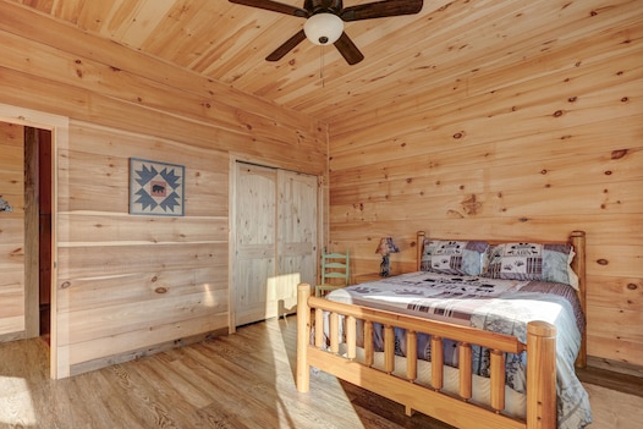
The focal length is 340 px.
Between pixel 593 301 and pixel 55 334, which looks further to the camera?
pixel 593 301

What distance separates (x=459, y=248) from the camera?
3.30m

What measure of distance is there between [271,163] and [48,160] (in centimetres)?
268

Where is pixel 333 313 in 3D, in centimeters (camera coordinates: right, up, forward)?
(7, -63, 211)

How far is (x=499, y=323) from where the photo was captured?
1642 millimetres

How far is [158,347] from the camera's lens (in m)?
2.82

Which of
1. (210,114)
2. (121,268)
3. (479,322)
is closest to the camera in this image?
(479,322)

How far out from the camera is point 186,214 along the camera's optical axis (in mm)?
3089

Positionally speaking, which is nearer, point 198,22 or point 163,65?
point 198,22

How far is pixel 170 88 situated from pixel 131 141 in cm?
65

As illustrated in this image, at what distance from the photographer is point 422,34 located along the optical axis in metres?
2.82

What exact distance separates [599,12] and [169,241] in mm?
3818

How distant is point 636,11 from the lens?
270 centimetres

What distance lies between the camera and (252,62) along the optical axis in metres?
3.11

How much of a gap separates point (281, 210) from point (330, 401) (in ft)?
7.90

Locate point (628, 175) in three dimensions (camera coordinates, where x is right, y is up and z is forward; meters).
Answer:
(2.35, 0.29, 2.79)

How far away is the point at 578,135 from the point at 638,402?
2005 millimetres

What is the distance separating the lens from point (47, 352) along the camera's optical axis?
8.93 feet

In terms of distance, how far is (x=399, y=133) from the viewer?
4.08 meters

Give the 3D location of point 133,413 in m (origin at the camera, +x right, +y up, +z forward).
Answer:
(-1.13, -1.20, 1.88)

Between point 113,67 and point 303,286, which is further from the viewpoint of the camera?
point 113,67

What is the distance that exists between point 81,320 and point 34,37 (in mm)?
2096

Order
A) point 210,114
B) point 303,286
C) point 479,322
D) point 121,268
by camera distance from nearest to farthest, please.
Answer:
point 479,322
point 303,286
point 121,268
point 210,114
